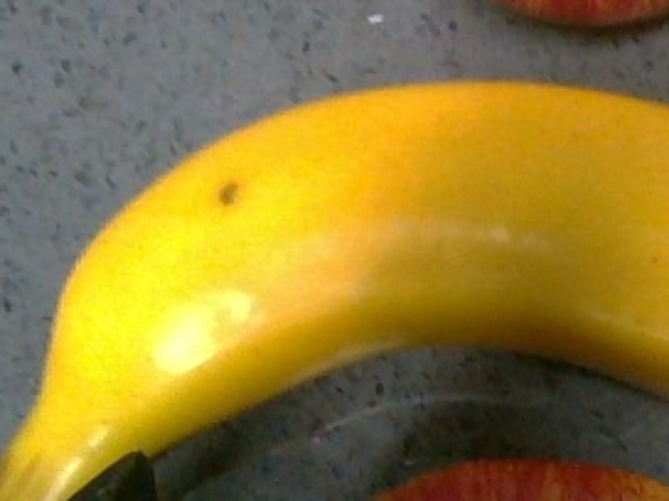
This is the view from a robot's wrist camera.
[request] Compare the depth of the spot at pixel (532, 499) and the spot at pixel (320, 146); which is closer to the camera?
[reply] The spot at pixel (532, 499), by the look of it.
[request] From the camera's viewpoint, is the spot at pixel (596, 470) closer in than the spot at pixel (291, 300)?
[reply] yep
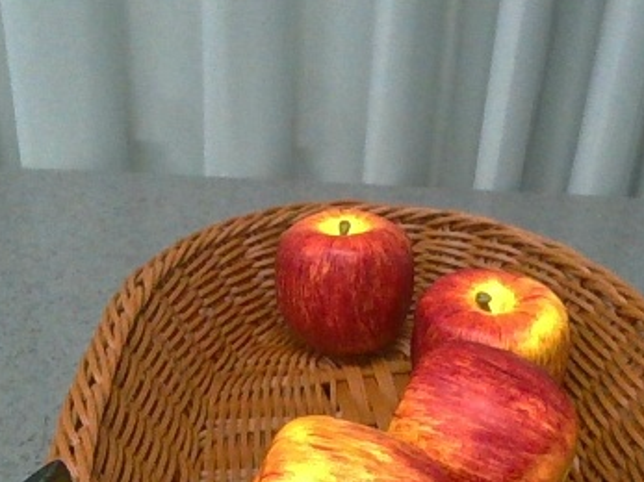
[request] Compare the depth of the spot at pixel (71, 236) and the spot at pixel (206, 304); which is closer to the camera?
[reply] The spot at pixel (206, 304), by the look of it.
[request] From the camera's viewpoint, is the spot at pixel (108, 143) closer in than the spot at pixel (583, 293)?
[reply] nope
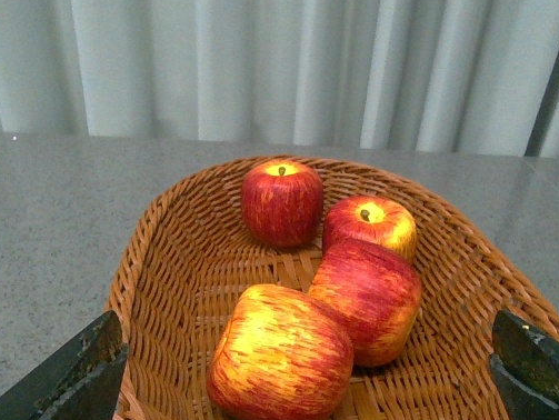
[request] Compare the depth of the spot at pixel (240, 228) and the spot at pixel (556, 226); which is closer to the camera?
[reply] The spot at pixel (240, 228), by the look of it.
